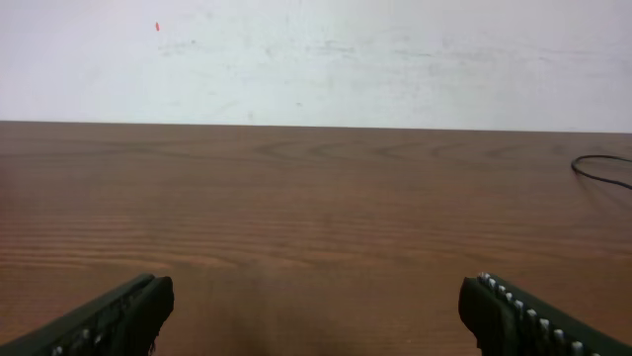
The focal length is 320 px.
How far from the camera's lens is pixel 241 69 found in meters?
0.541

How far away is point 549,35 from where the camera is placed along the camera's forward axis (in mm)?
552

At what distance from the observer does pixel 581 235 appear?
0.381 m

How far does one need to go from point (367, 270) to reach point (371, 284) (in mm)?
18

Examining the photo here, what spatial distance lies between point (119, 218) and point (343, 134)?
1.230ft

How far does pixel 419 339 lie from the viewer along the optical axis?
258 millimetres

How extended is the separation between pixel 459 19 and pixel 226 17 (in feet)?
1.241

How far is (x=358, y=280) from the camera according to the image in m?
0.306

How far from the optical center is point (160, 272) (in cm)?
30.0

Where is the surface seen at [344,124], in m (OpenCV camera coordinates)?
(0.049, -0.103, 0.608)

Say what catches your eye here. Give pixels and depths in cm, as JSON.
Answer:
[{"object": "white wall", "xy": [316, 59], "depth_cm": 54.3}]

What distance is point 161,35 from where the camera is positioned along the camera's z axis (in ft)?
1.655

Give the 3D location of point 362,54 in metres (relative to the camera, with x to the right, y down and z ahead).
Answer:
(0.075, -0.210, 0.544)

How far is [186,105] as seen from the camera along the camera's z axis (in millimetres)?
566

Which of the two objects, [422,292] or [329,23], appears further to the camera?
[329,23]

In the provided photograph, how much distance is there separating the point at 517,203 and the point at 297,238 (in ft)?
1.005

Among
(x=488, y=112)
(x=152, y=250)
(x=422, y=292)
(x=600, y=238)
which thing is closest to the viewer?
(x=422, y=292)

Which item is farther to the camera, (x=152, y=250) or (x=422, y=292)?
(x=152, y=250)
